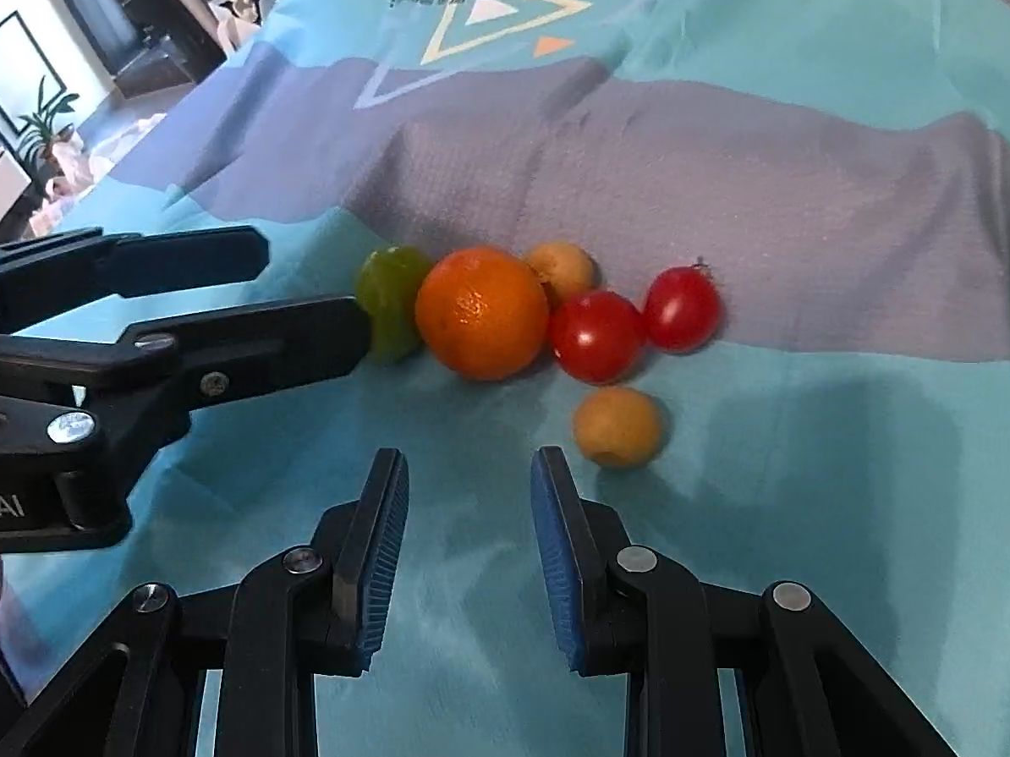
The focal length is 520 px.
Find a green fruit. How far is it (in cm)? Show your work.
Pixel: (393, 272)
Opposite edges: (382, 361), (398, 246)
Span in pixels = √((398 - 382)² + (361 - 246)²) = 116 px
Real span ≈ 4.3 cm
Depth = focal length · real span / span in pixels = 520 · 4.3 / 116 = 19.3 cm
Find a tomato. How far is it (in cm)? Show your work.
Pixel: (595, 333)
Opposite edges: (553, 352), (642, 323)
Span in pixels = √((642 - 553)² + (352 - 323)²) = 94 px
Real span ≈ 3.1 cm
Depth = focal length · real span / span in pixels = 520 · 3.1 / 94 = 17.1 cm
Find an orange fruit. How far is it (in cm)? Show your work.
Pixel: (483, 303)
Opposite edges: (447, 256), (519, 370)
Span in pixels = √((519 - 447)² + (370 - 256)²) = 135 px
Real span ≈ 4.4 cm
Depth = focal length · real span / span in pixels = 520 · 4.4 / 135 = 16.9 cm
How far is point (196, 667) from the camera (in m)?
0.061
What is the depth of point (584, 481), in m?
0.155
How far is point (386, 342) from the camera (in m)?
0.187
